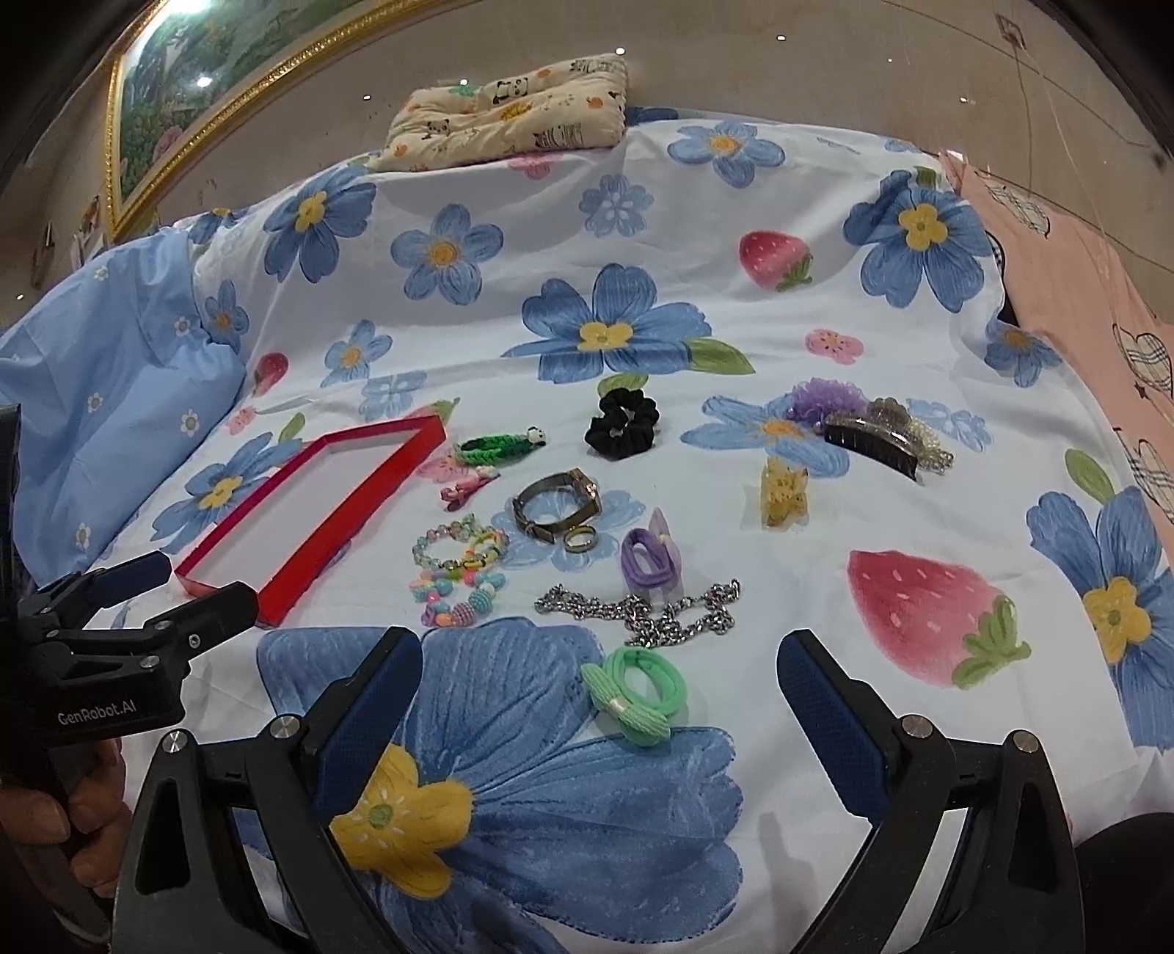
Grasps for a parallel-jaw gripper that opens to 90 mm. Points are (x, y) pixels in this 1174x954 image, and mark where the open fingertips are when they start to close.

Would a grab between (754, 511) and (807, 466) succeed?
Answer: No

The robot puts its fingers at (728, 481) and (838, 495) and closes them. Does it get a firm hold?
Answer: Yes

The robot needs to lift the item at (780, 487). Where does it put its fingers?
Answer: [[733, 476], [832, 497]]

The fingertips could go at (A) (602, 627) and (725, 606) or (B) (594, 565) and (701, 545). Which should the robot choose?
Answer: B

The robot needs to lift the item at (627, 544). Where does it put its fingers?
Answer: [[607, 577], [693, 552]]

